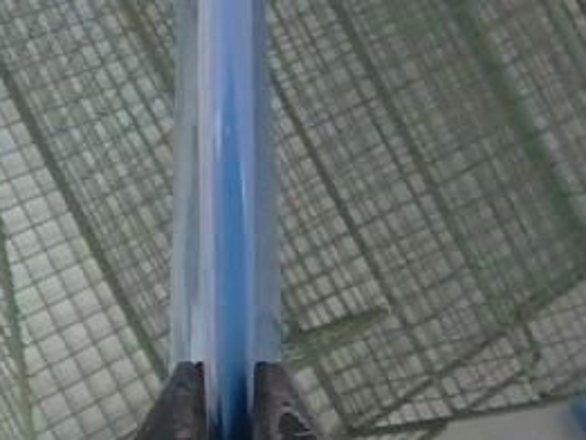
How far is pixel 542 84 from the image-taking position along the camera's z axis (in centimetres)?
65.4

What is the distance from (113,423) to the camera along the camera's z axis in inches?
17.96

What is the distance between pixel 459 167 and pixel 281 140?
0.123m

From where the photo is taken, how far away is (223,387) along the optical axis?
0.390ft

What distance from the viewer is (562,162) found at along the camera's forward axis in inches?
25.38

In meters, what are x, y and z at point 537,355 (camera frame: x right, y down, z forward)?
(0.148, 0.083, 0.589)

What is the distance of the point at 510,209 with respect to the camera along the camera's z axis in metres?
0.612

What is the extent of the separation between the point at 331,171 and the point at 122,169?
0.411ft

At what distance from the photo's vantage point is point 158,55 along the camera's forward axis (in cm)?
52.7

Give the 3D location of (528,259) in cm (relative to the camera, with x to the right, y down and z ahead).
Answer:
(14.6, 2.5, 60.9)

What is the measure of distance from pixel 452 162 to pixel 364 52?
0.283 ft

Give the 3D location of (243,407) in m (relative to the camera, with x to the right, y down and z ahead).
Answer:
(-0.006, 0.023, 0.118)

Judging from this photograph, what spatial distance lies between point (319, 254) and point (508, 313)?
0.131 meters

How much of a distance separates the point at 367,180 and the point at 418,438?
15.2 centimetres

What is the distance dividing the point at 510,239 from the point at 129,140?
24.6 cm

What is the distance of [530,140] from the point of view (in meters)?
0.636

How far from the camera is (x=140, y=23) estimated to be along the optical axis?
1.729 feet

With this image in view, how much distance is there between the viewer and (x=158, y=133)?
0.513m
